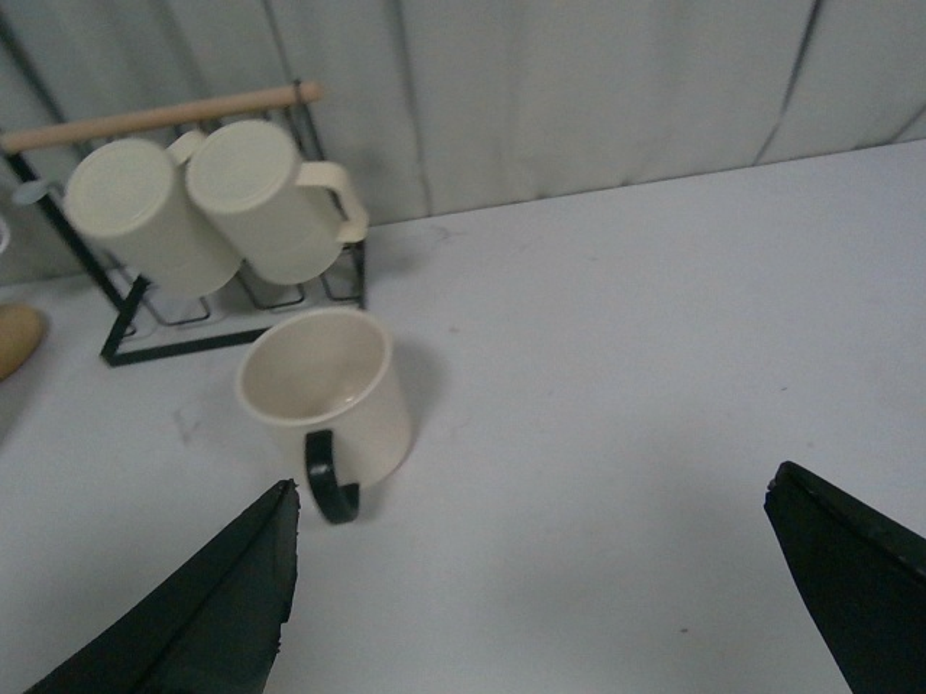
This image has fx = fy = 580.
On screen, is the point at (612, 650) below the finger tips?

Yes.

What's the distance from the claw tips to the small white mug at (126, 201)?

About 36.7 centimeters straight-line.

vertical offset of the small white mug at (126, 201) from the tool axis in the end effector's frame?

It's 2.9 centimeters down in the gripper's frame.

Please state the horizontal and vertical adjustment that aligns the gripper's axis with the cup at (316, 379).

It's 11.5 centimeters left and 15.3 centimeters down in the gripper's frame.

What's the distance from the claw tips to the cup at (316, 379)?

About 33.3 centimeters straight-line.

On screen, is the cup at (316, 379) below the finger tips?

No.

